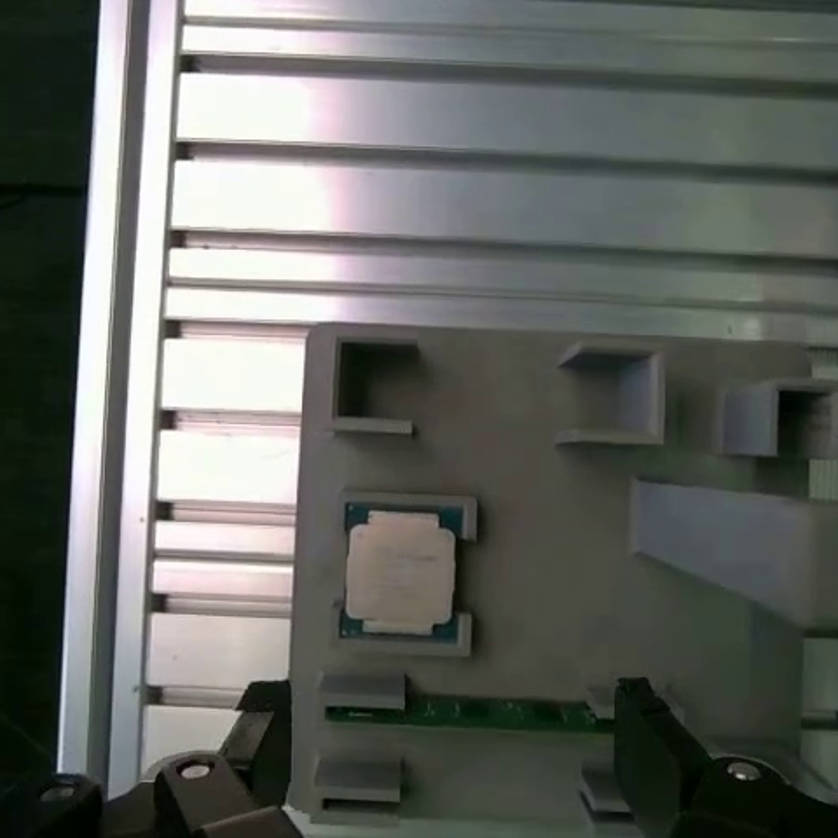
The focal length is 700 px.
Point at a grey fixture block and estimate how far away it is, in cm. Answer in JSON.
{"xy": [826, 566], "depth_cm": 15.4}
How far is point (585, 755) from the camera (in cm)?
29.0
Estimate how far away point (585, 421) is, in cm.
29.5
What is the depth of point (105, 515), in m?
0.301
